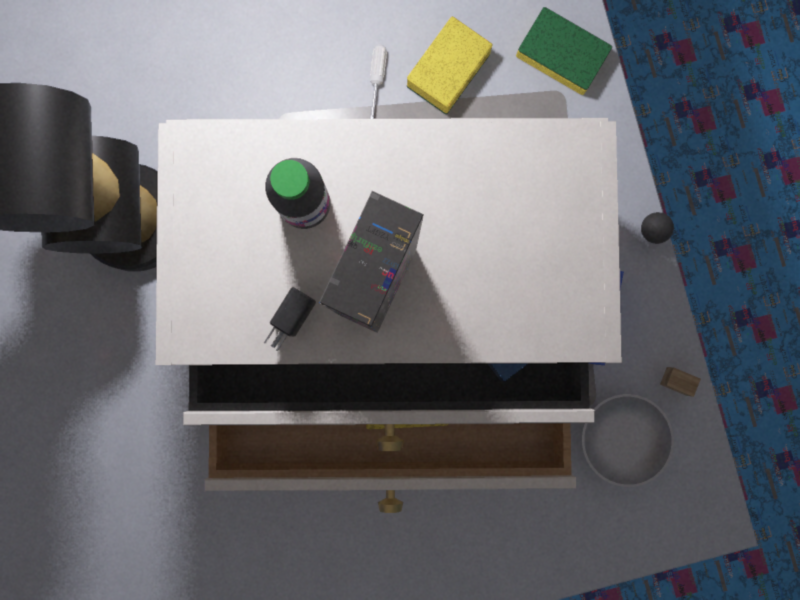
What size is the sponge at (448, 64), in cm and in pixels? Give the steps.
Actual span ≈ 10.4 cm
Edge pixels: (424, 99), (473, 31)
Span in pixels = √((473 − 424)² + (99 − 31)²) = 84 px
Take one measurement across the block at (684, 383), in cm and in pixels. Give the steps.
Actual span ≈ 4.3 cm
Edge pixels: (664, 375), (696, 388)
Span in pixels = √((696 − 664)² + (388 − 375)²) = 35 px
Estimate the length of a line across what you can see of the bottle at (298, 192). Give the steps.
Actual span ≈ 4.7 cm
Edge pixels: (275, 208), (321, 177)
Span in pixels = √((321 − 275)² + (208 − 177)²) = 55 px
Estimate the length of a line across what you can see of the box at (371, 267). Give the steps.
Actual span ≈ 8.7 cm
Edge pixels: (348, 318), (401, 204)
Span in pixels = √((401 − 348)² + (318 − 204)²) = 126 px
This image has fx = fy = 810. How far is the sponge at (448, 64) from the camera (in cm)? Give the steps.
Depth = focal length × actual span ÷ span in pixels = 810 × 10.4 ÷ 84 = 100.3 cm
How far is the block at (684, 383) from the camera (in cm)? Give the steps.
Depth = focal length × actual span ÷ span in pixels = 810 × 4.3 ÷ 35 = 99.5 cm
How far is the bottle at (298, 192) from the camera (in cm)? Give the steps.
Depth = focal length × actual span ÷ span in pixels = 810 × 4.7 ÷ 55 = 69.2 cm
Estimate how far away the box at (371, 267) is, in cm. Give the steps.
Depth = focal length × actual span ÷ span in pixels = 810 × 8.7 ÷ 126 = 55.9 cm
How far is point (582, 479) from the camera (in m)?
1.02
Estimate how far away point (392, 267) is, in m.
0.56
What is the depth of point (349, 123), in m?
0.77
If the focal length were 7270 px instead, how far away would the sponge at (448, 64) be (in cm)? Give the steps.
Depth = focal length × actual span ÷ span in pixels = 7270 × 10.4 ÷ 84 = 900.1 cm
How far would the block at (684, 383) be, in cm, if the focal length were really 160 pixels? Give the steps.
Depth = focal length × actual span ÷ span in pixels = 160 × 4.3 ÷ 35 = 19.7 cm
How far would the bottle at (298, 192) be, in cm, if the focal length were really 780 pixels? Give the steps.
Depth = focal length × actual span ÷ span in pixels = 780 × 4.7 ÷ 55 = 66.7 cm
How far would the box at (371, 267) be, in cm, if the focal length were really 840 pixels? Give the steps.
Depth = focal length × actual span ÷ span in pixels = 840 × 8.7 ÷ 126 = 58.0 cm
